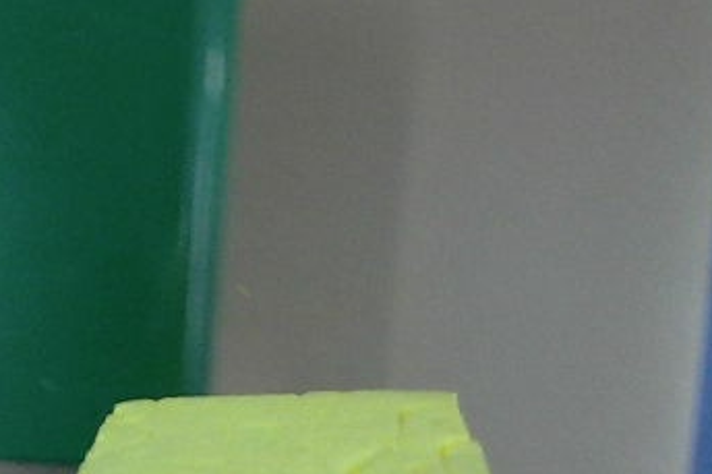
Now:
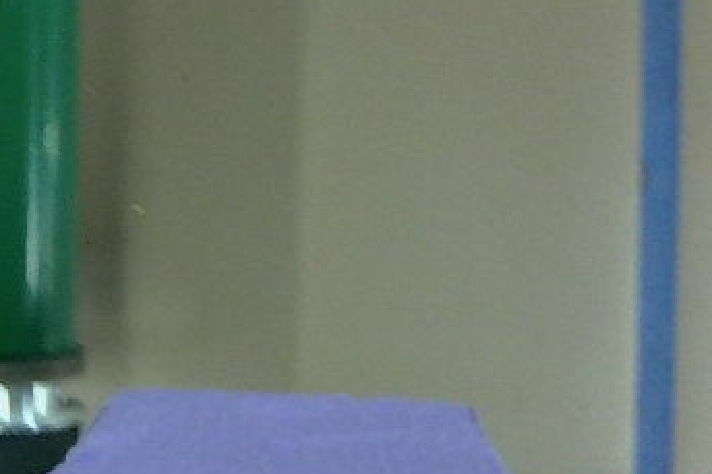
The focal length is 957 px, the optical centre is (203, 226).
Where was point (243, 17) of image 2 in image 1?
[353, 119]
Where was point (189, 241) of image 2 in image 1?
[290, 324]
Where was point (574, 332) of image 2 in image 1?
[638, 422]
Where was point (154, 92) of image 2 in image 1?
[264, 184]
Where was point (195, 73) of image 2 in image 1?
[304, 169]
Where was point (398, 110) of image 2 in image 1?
[494, 214]
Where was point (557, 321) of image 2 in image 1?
[624, 412]
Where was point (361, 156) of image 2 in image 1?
[456, 254]
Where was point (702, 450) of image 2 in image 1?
out of view
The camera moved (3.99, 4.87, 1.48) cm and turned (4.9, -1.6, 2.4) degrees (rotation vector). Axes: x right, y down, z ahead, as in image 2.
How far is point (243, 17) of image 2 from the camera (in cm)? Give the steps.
Match in image 1: (353, 119)
Lens distortion: small
Corrected for the turn = (353, 119) rotated by (-4.9, 1.6, -2.4) degrees = (377, 194)
Parallax in y = 194 - 17 = 177 px
Pixels from centre = 194 - 226 = -32 px
Depth = (focal length × move down - pixels from centre × move ahead) / parallax = (957 × 4.87 - (-32) × 1.48) / 177 = (4660.59 - (-47.36)) / 177 = 4707.95 / 177 = 26.6 cm
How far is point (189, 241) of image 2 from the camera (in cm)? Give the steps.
Match in image 1: (290, 324)
Lens distortion: small
Corrected for the turn = (290, 324) rotated by (-4.9, 1.6, -2.4) degrees = (324, 404)
Parallax in y = 404 - 241 = 163 px
Pixels from centre = 404 - 226 = 178 px
Depth = (focal length × move down - pixels from centre × move ahead) / parallax = (957 × 4.87 - 178 × 1.48) / 163 = (4660.59 - 263.44) / 163 = 4397.15 / 163 = 27.0 cm
